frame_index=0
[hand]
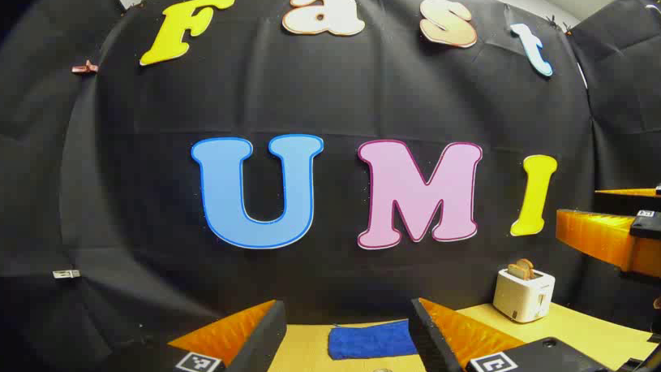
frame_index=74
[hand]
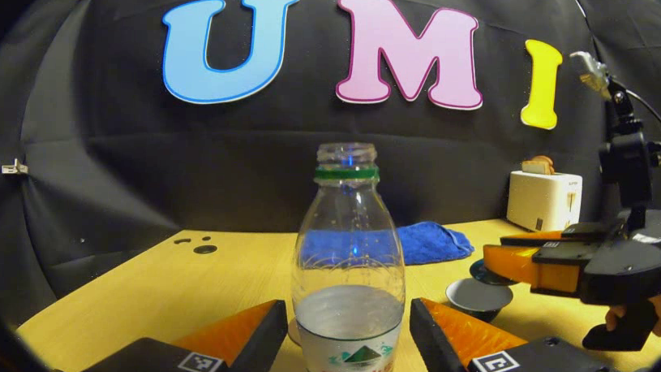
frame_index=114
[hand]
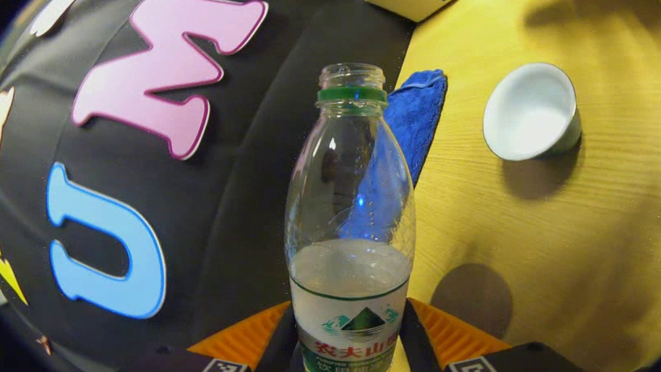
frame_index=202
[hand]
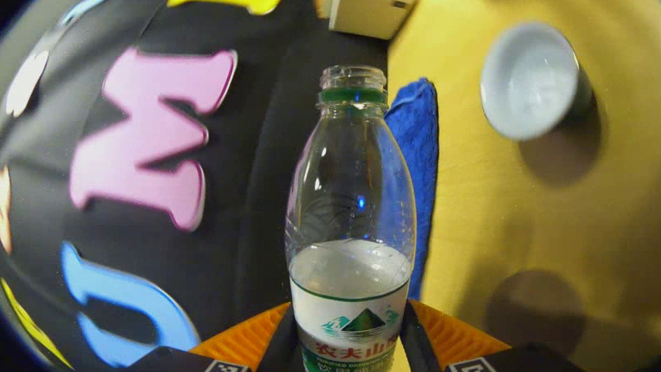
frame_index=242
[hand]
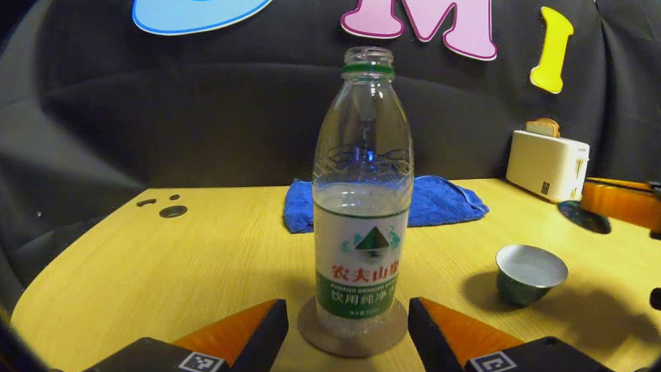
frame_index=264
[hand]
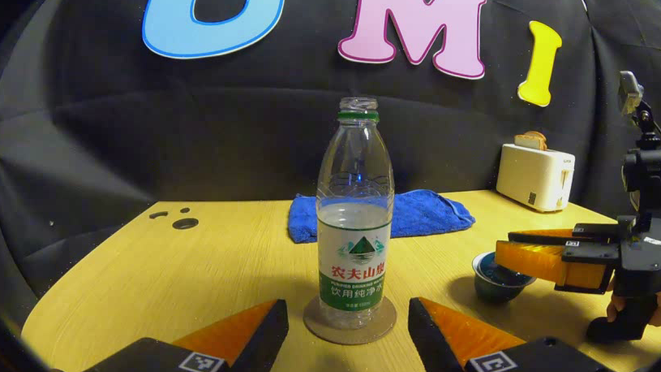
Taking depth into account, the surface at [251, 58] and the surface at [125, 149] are 35.5 cm apart.
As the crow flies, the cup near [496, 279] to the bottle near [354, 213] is 18.0 cm.
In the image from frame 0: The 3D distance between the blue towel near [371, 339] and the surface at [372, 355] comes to 7.4 cm.
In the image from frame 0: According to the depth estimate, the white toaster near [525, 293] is 56.6 cm from the camera.
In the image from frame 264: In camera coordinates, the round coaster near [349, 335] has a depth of 20.7 cm.
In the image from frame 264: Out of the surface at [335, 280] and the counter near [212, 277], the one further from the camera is the counter near [212, 277].
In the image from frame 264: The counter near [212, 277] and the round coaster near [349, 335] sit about 19.0 cm from each other.
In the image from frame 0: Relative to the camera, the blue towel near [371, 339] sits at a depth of 62.5 cm.
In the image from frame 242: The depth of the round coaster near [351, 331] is 17.4 cm.
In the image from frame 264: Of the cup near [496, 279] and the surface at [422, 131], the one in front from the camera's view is the cup near [496, 279].
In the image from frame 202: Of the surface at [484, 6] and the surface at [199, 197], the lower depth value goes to the surface at [484, 6].
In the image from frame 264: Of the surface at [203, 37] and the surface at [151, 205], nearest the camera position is the surface at [203, 37].
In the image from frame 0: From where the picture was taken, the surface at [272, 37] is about 60.3 cm away.
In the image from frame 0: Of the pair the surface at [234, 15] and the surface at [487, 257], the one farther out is the surface at [487, 257].
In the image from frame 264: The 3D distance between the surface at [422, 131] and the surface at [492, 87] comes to 24.3 cm.
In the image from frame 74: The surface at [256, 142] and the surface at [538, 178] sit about 68.2 cm from each other.
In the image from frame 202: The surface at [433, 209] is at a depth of 29.0 cm.
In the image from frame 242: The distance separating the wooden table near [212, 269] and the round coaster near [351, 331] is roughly 17.4 cm.
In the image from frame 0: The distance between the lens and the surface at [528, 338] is 46.4 cm.
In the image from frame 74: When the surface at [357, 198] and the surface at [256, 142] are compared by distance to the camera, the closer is the surface at [357, 198].
